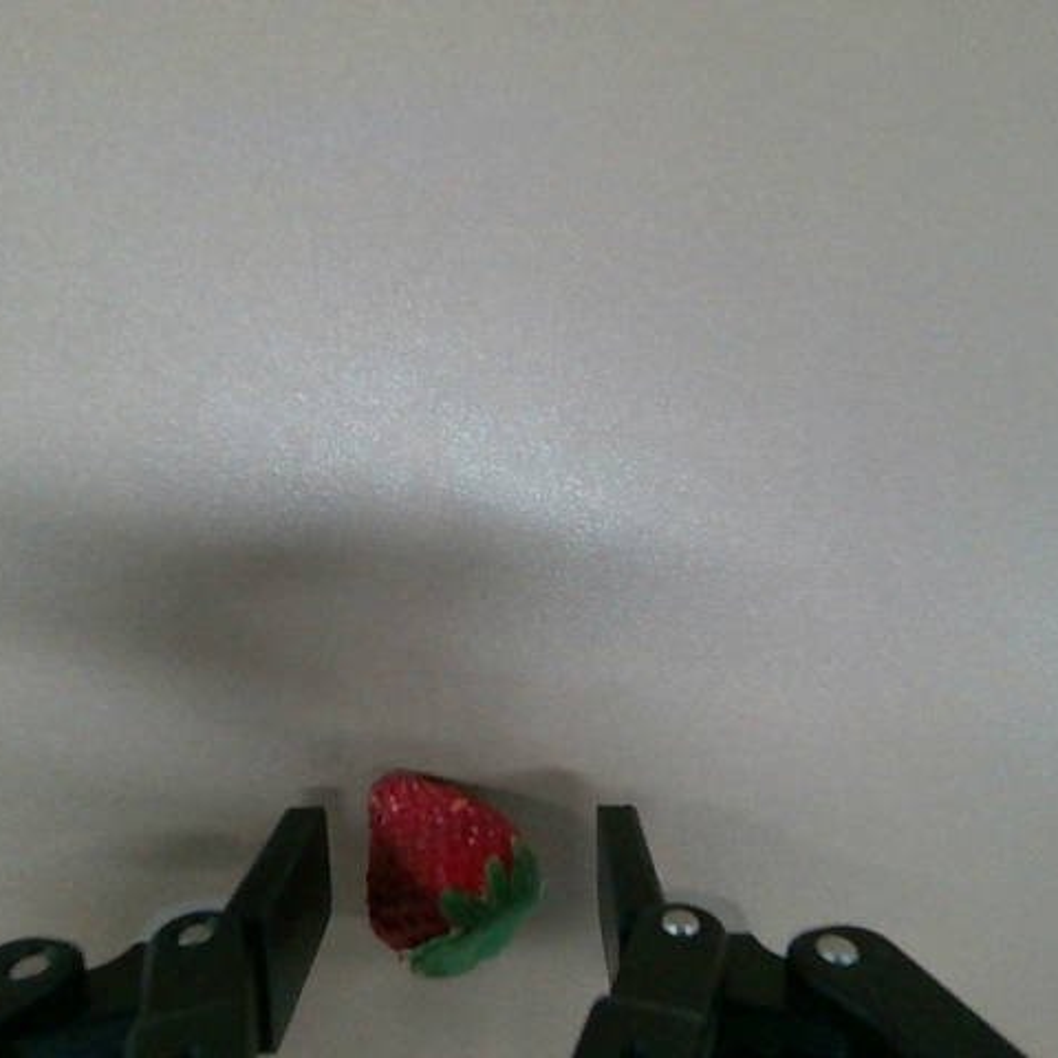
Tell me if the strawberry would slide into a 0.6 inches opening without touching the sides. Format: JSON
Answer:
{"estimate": false}
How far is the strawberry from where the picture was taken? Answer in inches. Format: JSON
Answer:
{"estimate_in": 6.1}
